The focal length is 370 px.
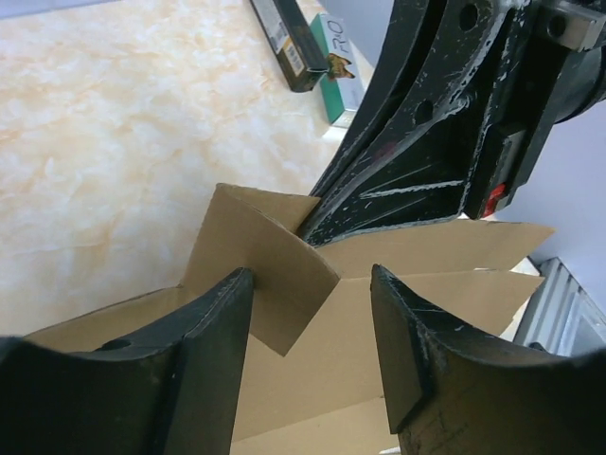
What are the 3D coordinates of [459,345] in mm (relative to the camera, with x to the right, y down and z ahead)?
(30, 23, 72)

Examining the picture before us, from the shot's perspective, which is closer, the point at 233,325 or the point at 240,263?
the point at 233,325

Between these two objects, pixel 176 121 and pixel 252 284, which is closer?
pixel 252 284

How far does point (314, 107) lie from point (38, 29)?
338 millimetres

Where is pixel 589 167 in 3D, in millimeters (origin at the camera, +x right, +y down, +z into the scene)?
(454, -98, 589)

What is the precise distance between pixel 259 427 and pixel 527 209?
0.619 meters

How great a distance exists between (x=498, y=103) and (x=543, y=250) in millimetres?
699

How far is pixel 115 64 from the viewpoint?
41.7 cm

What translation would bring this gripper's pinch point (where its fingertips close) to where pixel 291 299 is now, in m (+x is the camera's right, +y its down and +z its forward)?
(-0.008, 0.010, 0.001)

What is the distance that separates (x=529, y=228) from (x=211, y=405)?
0.293 metres

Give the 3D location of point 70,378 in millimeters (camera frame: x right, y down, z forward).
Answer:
(-29, 18, 44)

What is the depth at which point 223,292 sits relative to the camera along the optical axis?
11.3 centimetres

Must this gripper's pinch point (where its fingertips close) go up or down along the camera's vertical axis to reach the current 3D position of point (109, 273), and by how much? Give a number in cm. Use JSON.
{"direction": "down", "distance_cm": 2.2}

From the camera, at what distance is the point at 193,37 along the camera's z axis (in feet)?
1.598

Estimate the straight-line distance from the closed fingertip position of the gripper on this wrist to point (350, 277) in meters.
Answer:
0.082

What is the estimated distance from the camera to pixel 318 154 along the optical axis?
517 mm

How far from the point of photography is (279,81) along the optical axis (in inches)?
21.01

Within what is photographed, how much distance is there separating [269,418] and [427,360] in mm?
283

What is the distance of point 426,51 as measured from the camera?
14.3 centimetres

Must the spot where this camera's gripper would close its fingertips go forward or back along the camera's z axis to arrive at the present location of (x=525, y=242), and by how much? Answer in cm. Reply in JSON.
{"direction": "forward", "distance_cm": 16.3}

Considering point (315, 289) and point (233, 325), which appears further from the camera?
point (315, 289)

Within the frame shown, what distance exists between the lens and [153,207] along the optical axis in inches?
14.89

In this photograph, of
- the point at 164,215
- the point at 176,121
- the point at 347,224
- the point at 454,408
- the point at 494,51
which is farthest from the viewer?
the point at 176,121

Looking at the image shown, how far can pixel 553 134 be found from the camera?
595 millimetres

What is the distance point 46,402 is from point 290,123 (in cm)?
50.0

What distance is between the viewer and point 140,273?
0.349m

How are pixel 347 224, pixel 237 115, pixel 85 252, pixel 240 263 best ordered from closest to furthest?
1. pixel 240 263
2. pixel 347 224
3. pixel 85 252
4. pixel 237 115
